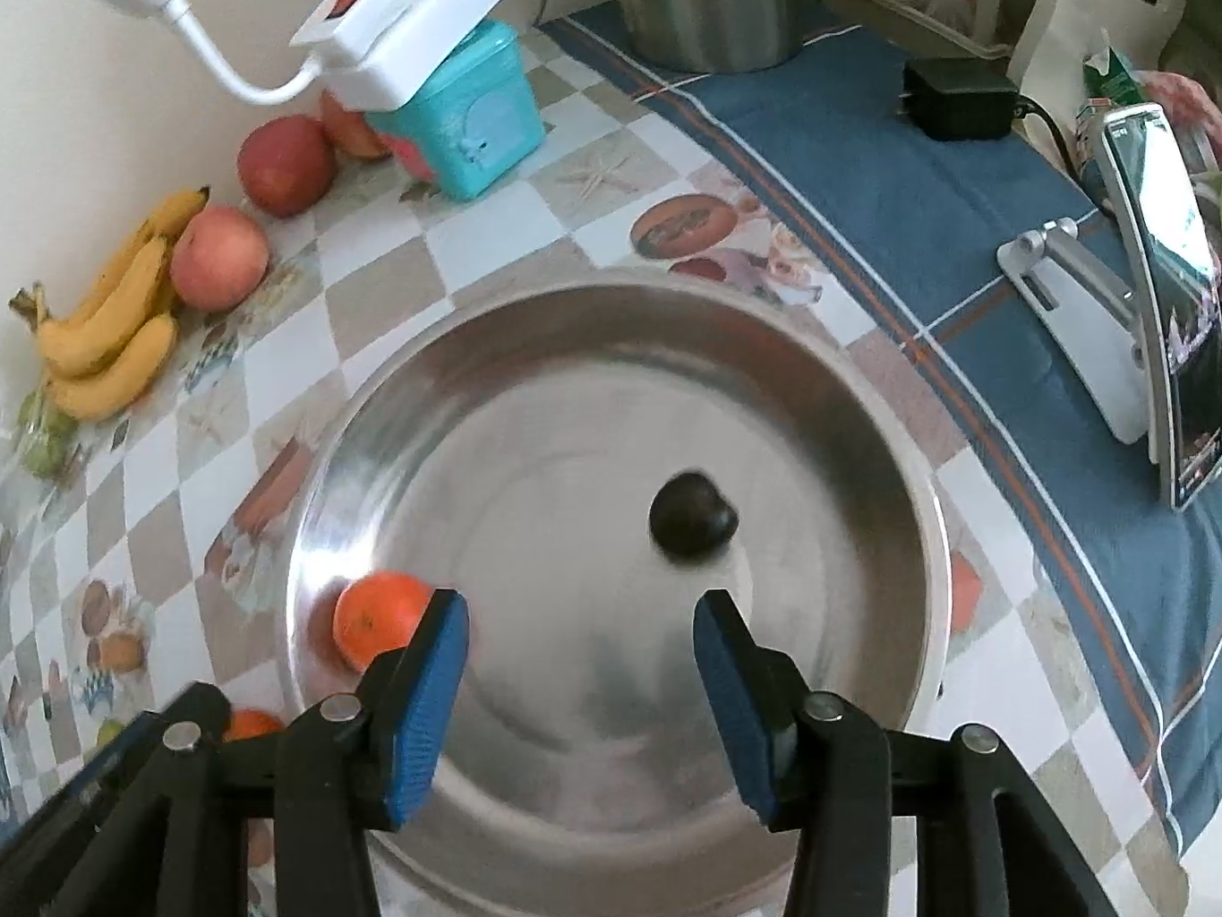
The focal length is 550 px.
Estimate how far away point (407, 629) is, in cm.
17.3
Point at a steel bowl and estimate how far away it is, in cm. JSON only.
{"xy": [501, 463], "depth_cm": 21.4}
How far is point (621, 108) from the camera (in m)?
0.278
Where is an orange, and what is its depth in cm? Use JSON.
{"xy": [378, 612], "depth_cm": 17.3}
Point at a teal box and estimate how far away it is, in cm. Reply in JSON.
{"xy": [472, 119], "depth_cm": 23.4}
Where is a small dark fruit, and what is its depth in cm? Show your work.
Position in the image: (691, 519)
Edge pixels: (663, 486), (716, 552)
Apparent span = √((716 − 663)² + (552 − 486)²) = 85 px
Physical span ≈ 2.7 cm
Distance from the camera = focal length × physical span / apparent span = 550 × 2.7 / 85 = 17.5 cm
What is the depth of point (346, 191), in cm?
31.9
